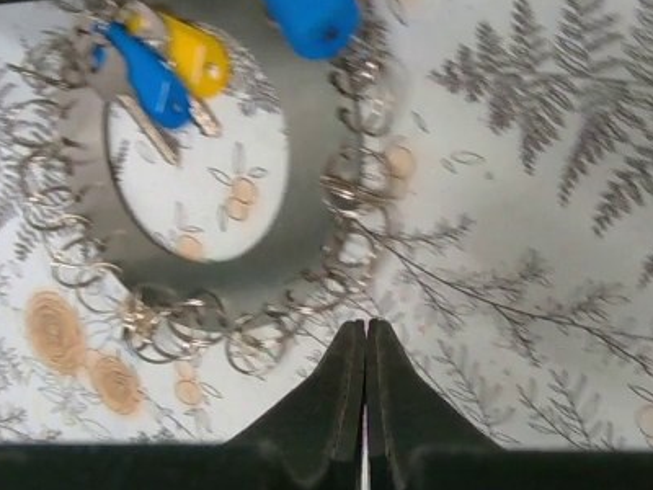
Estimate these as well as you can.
### What's the depth to pixel [8, 304] in cm? Round it. Write numbers in words.
Thirty-two centimetres

### What's the depth to pixel [335, 361] in cm? Round it. Write numbers in words.
Eleven centimetres

### Of the two, pixel [519, 218] and pixel [297, 407], which is closest to the camera?
Pixel [297, 407]

